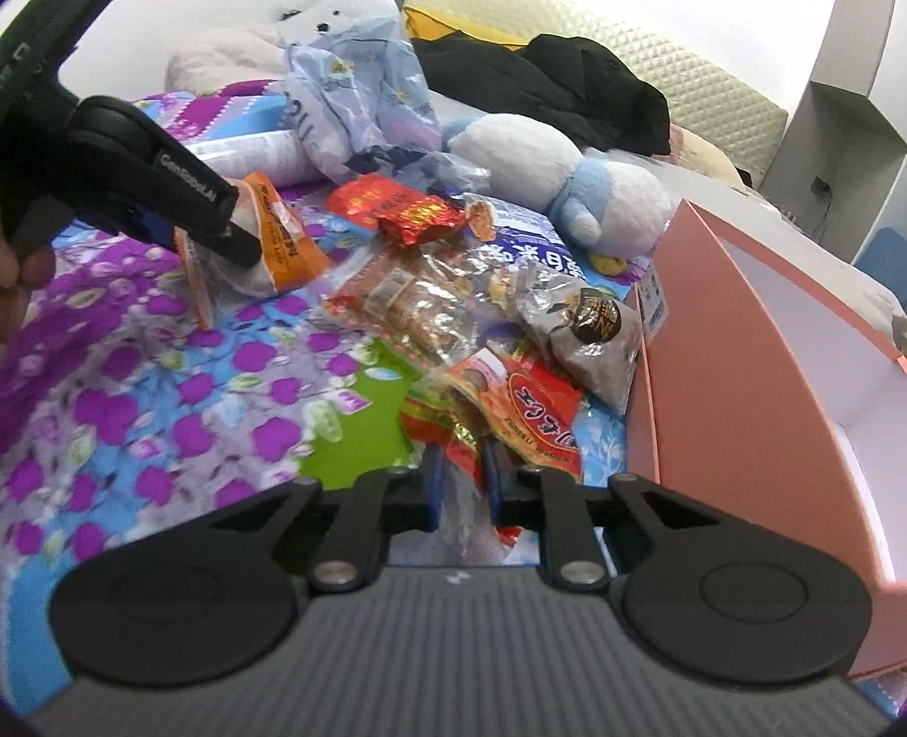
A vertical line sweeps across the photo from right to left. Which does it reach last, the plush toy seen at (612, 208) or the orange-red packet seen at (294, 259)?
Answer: the orange-red packet
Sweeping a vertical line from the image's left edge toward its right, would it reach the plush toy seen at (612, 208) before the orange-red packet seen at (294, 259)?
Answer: no
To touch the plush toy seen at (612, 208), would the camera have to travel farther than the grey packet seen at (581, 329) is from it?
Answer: yes
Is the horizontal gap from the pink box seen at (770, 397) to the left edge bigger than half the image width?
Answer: yes
